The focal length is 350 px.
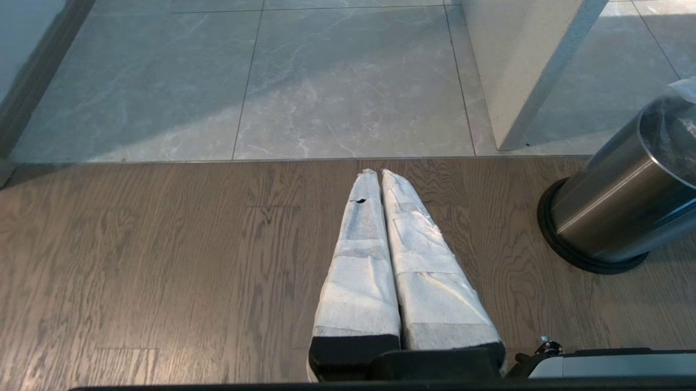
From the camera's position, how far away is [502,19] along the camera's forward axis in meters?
0.827

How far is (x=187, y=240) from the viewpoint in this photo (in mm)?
787

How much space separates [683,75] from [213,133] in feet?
4.272

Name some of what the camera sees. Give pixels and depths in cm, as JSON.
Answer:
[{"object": "steel bin", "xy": [615, 212], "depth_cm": 59.4}]

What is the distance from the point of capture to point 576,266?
0.732 metres

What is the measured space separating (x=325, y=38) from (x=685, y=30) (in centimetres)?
109.7

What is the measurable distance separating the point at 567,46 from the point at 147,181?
0.932 m

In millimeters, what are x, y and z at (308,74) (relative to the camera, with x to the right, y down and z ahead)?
(-107, -370, 1024)

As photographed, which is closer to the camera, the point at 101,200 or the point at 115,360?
the point at 115,360

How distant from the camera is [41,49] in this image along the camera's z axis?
3.348 feet

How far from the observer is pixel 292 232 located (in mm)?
791

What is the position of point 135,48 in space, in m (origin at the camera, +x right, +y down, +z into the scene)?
(-0.657, -0.484, 1.103)

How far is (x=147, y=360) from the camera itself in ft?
2.209

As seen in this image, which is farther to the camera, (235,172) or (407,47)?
(407,47)

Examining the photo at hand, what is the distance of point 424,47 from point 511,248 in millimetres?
658

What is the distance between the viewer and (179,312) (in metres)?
0.714

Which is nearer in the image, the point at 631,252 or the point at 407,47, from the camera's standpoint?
the point at 631,252

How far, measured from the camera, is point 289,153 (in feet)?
2.927
